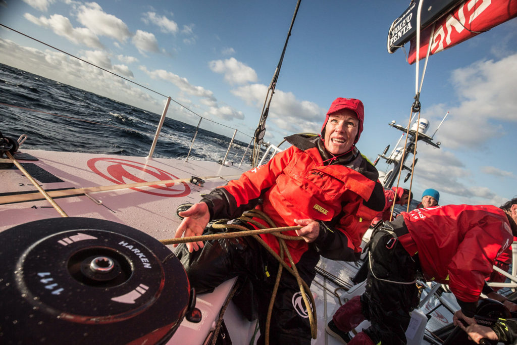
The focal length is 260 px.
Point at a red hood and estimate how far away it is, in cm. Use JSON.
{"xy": [347, 105], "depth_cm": 124.4}
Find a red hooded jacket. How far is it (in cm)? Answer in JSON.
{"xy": [307, 195], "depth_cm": 114.3}
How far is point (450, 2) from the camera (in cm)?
161.0
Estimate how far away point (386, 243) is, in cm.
148.9
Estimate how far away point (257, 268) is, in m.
1.084
